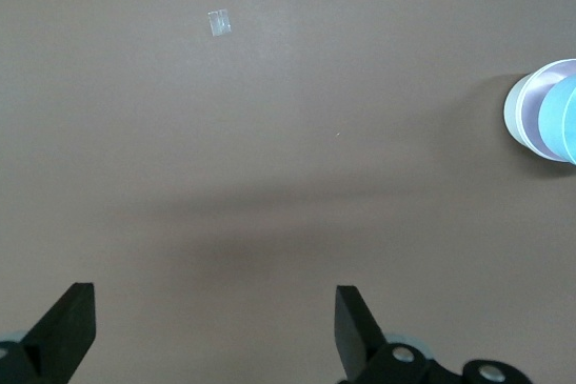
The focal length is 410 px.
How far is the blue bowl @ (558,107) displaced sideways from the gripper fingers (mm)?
348 mm to the right

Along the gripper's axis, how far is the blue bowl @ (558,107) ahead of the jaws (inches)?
11 in

